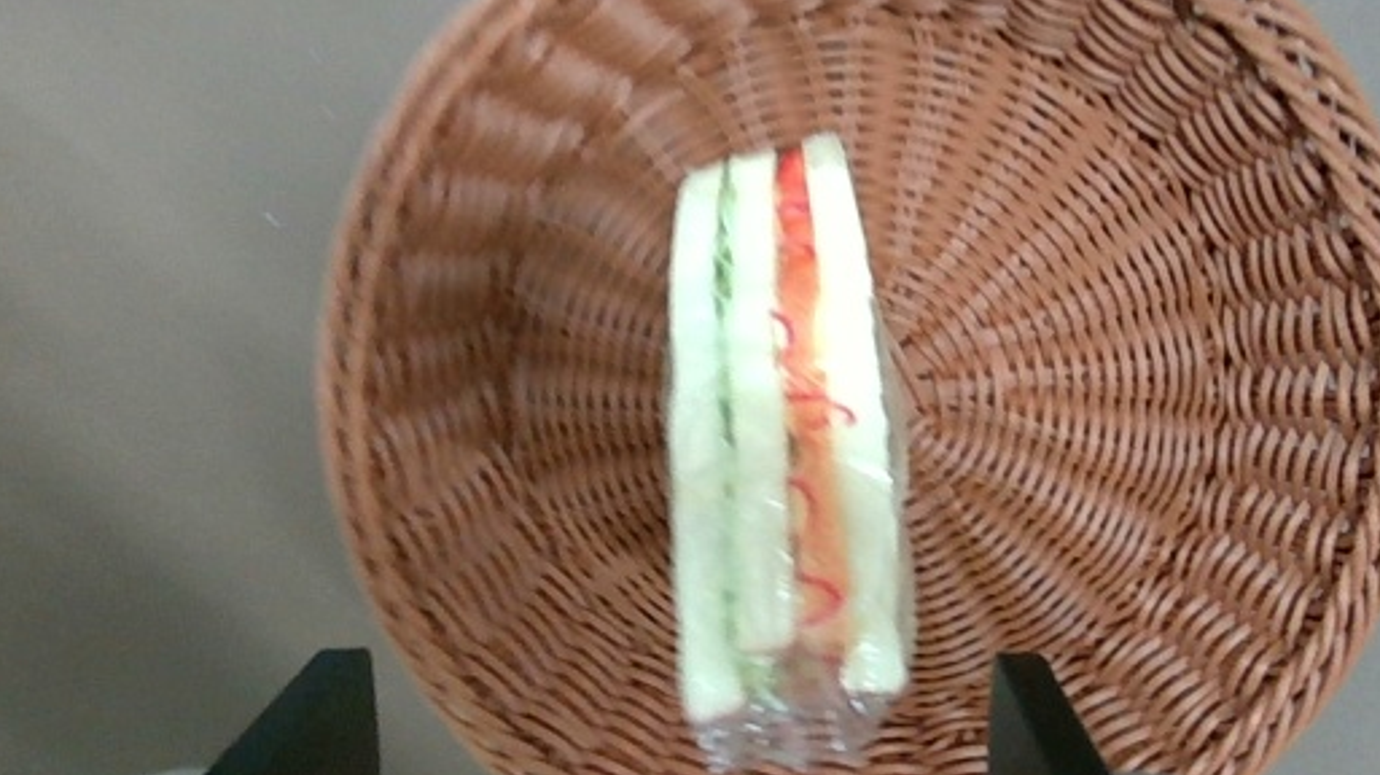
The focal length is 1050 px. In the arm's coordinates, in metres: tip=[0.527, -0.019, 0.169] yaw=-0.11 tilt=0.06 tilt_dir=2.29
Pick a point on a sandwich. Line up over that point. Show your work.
Sandwich: at (789, 456)
Where the gripper would land: (720, 551)
Gap right in the picture ≈ 0.015 m
Gap up in the picture ≈ 0.018 m
Picture right, in the arm's axes = (cos(yaw), sin(yaw)) = (cos(-0.11), sin(-0.11)) = (0.994, -0.110)
Picture up, in the arm's axes = (-sin(yaw), cos(yaw)) = (0.110, 0.994)
Move = gap right × picture right + gap up × picture up = 0.015 × (0.994, -0.110) + 0.018 × (0.110, 0.994) = (0.017, 0.016) m
Goal = tip + move = (0.527, -0.019) + (0.017, 0.016) = (0.544, -0.003) m
Distance to move = √(0.017² + 0.016²) = 0.023 m
Lined up to begin with (within 0.02 m)? 0.023 ≥ 0.02, so no
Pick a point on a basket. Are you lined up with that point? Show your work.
Basket: at (1112, 351)
Where the gripper would land: (720, 551)
Gap right in the picture ≈ 0.109 m
Gap up in the picture ≈ 0.027 m
Picture right, in the arm's axes = (cos(yaw), sin(yaw)) = (cos(-0.11), sin(-0.11)) = (0.994, -0.110)
Picture up, in the arm's axes = (-sin(yaw), cos(yaw)) = (0.110, 0.994)
Move = gap right × picture right + gap up × picture up = 0.109 × (0.994, -0.110) + 0.027 × (0.110, 0.994) = (0.111, 0.015) m
Goal = tip + move = (0.527, -0.019) + (0.111, 0.015) = (0.638, -0.004) m
Distance to move = √(0.111² + 0.015²) = 0.112 m
Lined up (within 0.02 m)? 0.112 ≥ 0.02, so no
